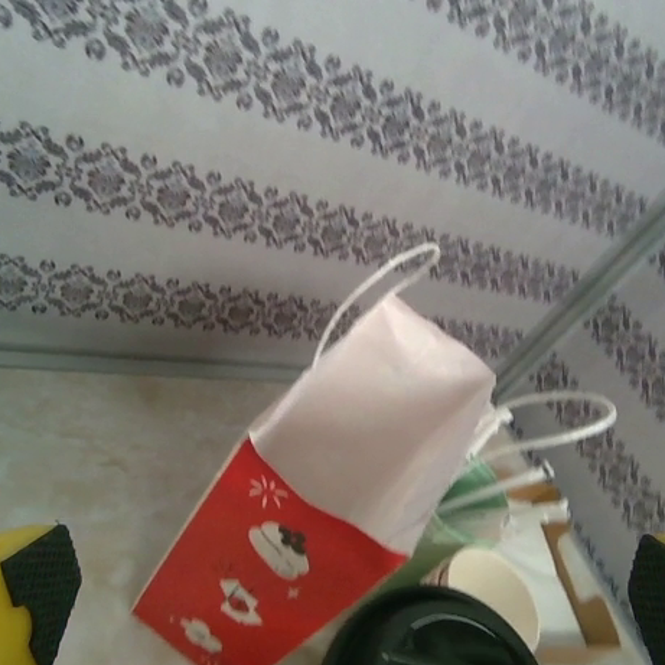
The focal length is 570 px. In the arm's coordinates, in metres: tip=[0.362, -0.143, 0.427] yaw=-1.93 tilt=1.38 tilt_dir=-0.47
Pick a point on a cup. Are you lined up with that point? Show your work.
Cup: pixel (479, 573)
Where the gripper would land if lowered straight down: below the image
Gap right in the image ≈ 0.259 m
Gap up in the image ≈ 0.198 m
Image right, in the arm's axes = (cos(yaw), sin(yaw)) = (cos(-1.93), sin(-1.93)) = (-0.352, -0.936)
Image up, in the arm's axes = (-sin(yaw), cos(yaw)) = (0.936, -0.352)
Move = gap right * image right + gap up * image up = 0.259 * (-0.352, -0.936) + 0.198 * (0.936, -0.352) = (0.094, -0.312) m
New position = tip + move = (0.362, -0.143) + (0.094, -0.312) = (0.456, -0.455) m
Length of the move = sqrt(0.094^2 + (-0.312)^2) = 0.326 m
Lined up (within 0.02 m)? 0.326 >= 0.02, so no
